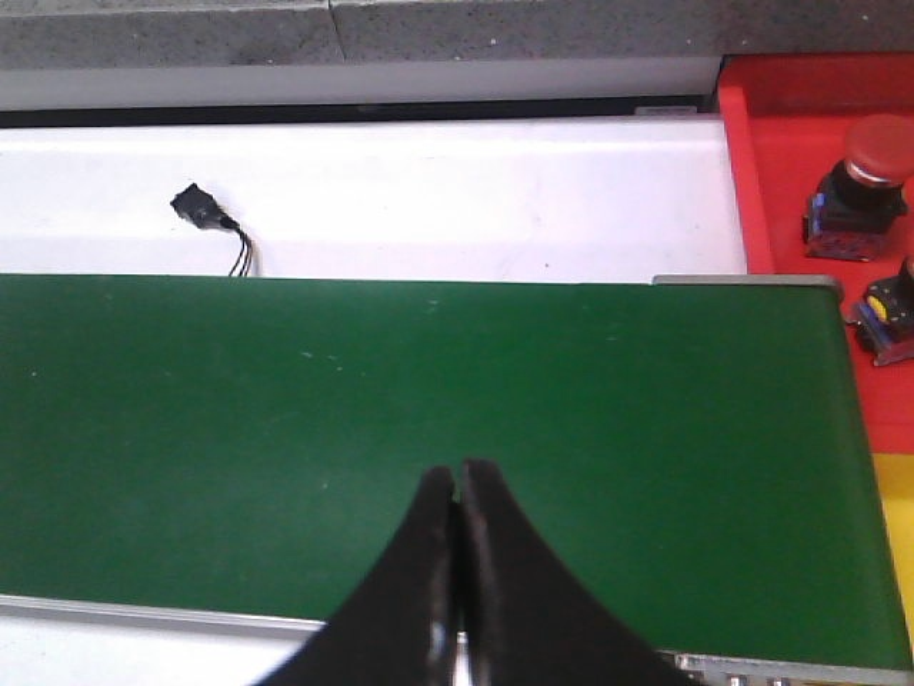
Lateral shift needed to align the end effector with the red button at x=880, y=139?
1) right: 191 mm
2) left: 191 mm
1) right: 191 mm
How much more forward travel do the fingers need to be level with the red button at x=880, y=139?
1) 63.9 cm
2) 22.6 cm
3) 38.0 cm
2) 22.6 cm
